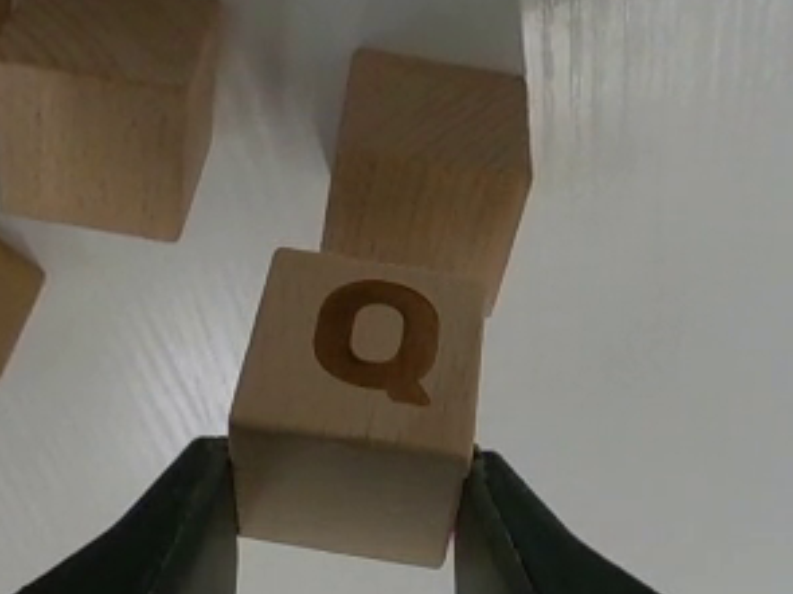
Looking at the image, the cube seen at (100, 71) is positioned relative to the lettered block seen at (356, 399) in this vertical direction: up.
Since the lettered block seen at (356, 399) won't move, the cube seen at (100, 71) must go to the right in the image to meet it.
